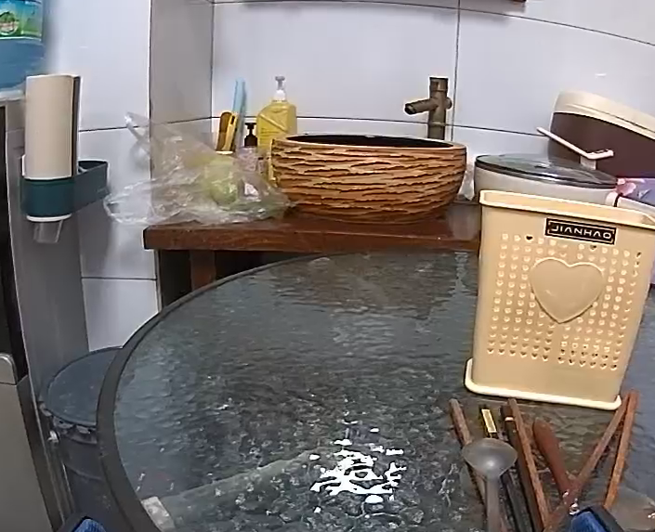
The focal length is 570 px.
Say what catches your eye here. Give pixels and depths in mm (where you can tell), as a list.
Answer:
- round glass table (306, 469)
- cream perforated utensil holder (566, 306): 400 mm
- woven basin (368, 176): 974 mm

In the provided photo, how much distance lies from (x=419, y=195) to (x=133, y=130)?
53.6cm

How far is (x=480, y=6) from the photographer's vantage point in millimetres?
1257

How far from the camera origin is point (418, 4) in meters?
1.270

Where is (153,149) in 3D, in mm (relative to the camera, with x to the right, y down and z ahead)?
(-321, -222, 1015)

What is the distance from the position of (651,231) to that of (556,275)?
81 millimetres

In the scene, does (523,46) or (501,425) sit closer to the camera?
(501,425)

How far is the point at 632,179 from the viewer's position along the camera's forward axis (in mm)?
1066

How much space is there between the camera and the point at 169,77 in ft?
3.552

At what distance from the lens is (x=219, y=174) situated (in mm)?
1041

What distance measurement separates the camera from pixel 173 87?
3.625ft

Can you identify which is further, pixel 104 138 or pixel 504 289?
pixel 104 138

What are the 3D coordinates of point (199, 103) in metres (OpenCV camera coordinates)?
(-0.298, -0.386, 1.277)

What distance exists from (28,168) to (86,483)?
52.8cm

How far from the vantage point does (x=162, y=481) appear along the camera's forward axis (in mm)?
325

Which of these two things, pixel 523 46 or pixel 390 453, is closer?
pixel 390 453

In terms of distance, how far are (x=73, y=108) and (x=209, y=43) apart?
0.592 meters

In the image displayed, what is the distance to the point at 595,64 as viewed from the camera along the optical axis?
1.264 m
